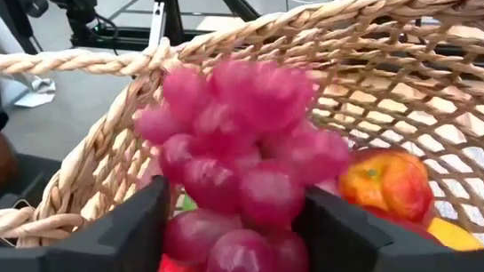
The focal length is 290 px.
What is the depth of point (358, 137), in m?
0.324
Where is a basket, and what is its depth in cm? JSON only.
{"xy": [404, 100], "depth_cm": 25.5}
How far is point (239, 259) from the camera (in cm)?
8.2
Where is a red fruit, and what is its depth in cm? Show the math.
Position in the image: (197, 226)
Edge pixels: (170, 257), (215, 213)
Span in the image = sqrt((215 - 170)^2 + (257 - 213)^2) = 63 px
Real span ≈ 2.0 cm
Distance from the camera = focal length * real span / span in the image = 290 * 2.0 / 63 = 9.2 cm
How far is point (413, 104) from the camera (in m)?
0.255
